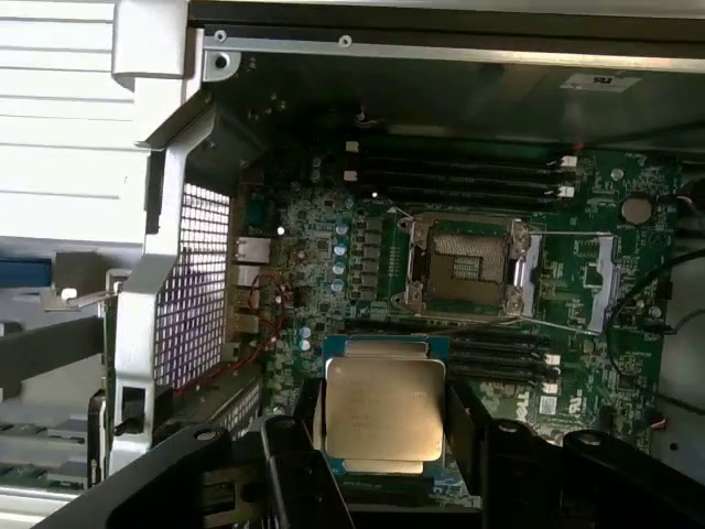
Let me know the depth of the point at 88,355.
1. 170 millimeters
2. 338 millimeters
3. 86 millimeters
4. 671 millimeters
2
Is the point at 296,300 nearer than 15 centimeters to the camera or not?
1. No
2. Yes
1
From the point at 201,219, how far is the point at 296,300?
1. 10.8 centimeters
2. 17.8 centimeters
1
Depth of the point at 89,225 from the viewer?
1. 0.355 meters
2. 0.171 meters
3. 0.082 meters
1
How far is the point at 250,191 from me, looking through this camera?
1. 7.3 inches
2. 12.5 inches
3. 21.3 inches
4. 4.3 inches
2
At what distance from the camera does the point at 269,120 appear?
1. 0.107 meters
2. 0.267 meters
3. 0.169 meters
2
